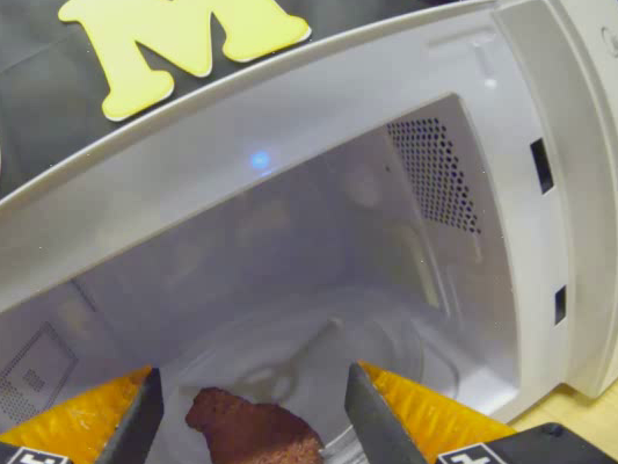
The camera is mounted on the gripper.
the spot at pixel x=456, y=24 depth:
0.095 m
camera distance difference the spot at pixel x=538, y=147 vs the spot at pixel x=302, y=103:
0.030 m
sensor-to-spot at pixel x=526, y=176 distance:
0.120 m
